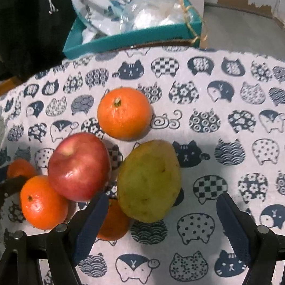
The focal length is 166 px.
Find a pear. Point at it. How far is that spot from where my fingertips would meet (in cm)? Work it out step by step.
Where the fingertips would meet: at (163, 197), depth: about 12.9 cm
Pear: at (148, 180), depth: about 12.9 cm
Forward = object depth - fingertip depth = 12.9 - 12.9 = 0.0 cm
Right of the fingertips: about -1.1 cm
Down from the fingertips: about -1.4 cm
Distance = sqrt(forward^2 + right^2 + down^2) = sqrt(0.0^2 + (-1.1)^2 + (-1.4)^2) = 1.8 cm
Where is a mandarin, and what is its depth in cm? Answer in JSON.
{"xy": [112, 219], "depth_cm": 14.1}
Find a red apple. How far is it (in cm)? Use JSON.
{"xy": [79, 166], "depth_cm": 13.4}
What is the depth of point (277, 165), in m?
0.18
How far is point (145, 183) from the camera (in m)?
0.13
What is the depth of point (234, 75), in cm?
21.1
